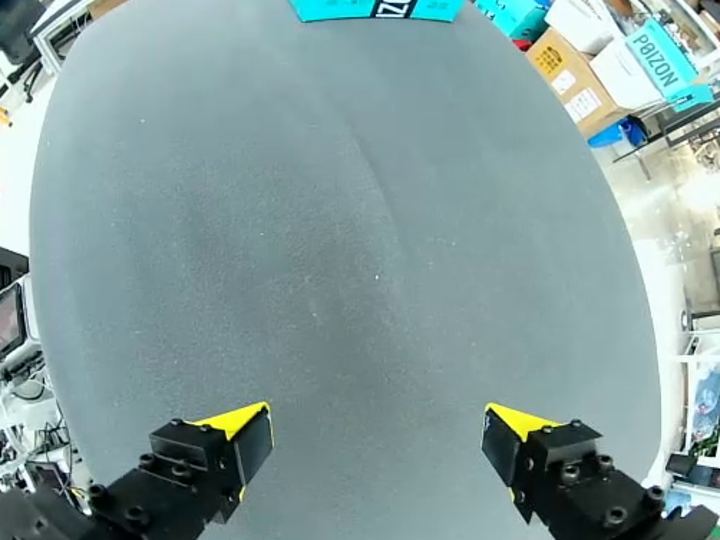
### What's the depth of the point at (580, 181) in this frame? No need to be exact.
302 millimeters

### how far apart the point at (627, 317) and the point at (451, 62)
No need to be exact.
401 millimeters

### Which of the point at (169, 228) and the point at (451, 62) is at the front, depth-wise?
The point at (169, 228)

